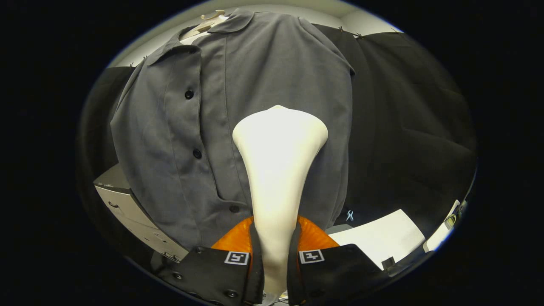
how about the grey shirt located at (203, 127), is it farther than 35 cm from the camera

No.

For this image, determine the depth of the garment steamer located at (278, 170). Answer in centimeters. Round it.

11 cm.

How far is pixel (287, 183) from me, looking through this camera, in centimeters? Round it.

11 cm.

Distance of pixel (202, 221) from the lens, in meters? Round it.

0.18 m.

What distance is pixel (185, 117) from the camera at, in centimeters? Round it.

16 cm.

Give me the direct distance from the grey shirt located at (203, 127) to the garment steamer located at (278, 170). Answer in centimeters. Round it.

14 cm.

